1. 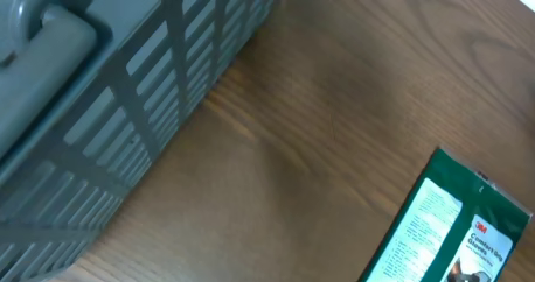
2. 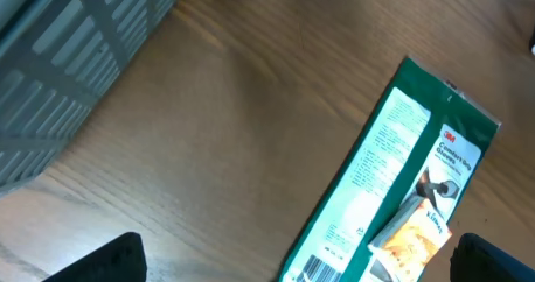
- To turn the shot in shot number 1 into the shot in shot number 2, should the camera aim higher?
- no
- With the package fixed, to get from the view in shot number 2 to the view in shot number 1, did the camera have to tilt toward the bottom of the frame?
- no
